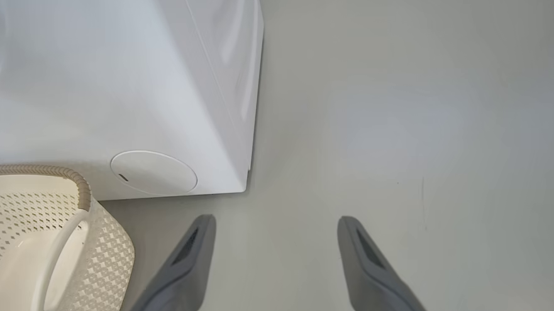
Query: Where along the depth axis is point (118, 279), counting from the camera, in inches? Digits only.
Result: 13.8
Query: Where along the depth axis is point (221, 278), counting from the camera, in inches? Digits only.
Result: 14.7
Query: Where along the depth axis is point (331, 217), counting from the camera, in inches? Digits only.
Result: 15.5
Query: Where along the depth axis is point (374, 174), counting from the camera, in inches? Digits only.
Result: 16.5
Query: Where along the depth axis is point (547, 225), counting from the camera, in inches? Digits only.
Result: 13.6
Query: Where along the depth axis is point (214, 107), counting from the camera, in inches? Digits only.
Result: 12.1
